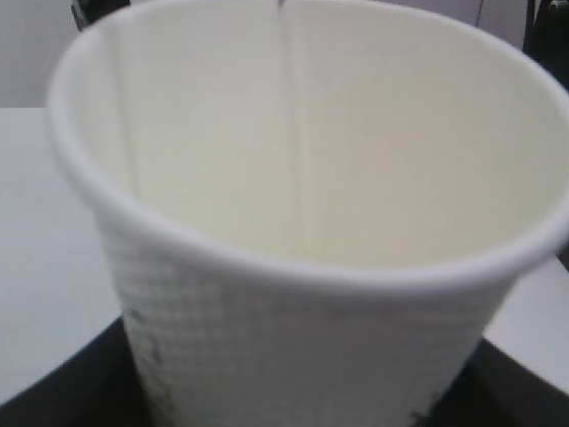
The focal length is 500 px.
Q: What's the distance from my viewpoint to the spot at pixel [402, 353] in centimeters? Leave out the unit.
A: 6.6
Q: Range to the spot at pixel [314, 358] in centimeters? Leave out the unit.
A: 6.3
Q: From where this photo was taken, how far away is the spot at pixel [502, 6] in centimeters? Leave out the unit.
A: 114.1
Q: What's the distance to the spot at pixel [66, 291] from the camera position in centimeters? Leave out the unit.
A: 34.7
